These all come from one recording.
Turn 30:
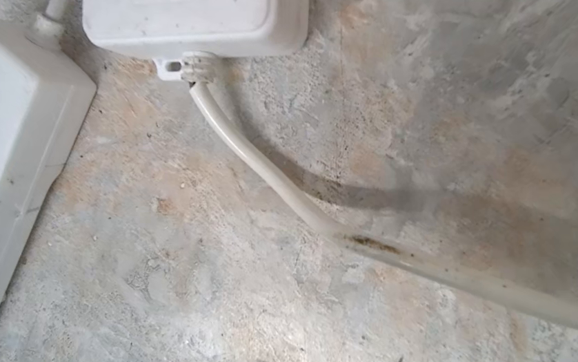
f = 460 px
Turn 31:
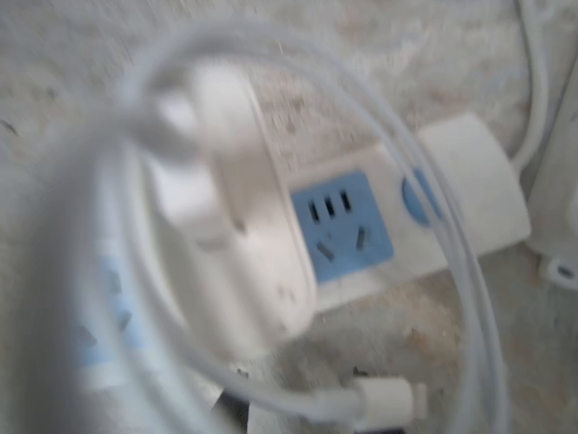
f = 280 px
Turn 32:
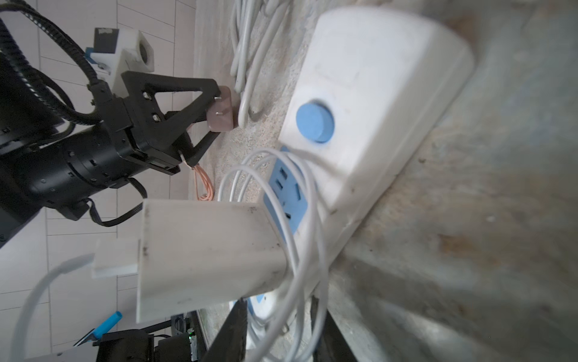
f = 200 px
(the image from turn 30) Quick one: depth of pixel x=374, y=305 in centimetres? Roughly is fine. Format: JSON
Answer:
{"result_cm": 16}
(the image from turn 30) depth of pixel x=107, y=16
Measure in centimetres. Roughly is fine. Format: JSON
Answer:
{"result_cm": 17}
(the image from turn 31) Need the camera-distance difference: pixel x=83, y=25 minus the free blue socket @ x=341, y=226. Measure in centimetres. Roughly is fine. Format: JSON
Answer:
{"result_cm": 7}
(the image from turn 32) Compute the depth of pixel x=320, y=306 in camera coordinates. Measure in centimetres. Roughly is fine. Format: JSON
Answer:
{"result_cm": 8}
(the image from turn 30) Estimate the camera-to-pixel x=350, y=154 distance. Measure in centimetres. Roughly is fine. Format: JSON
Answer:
{"result_cm": 16}
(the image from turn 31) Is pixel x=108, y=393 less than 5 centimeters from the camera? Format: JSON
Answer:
{"result": false}
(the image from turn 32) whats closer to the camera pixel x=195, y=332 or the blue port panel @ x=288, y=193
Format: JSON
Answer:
{"result": "blue port panel @ x=288, y=193"}
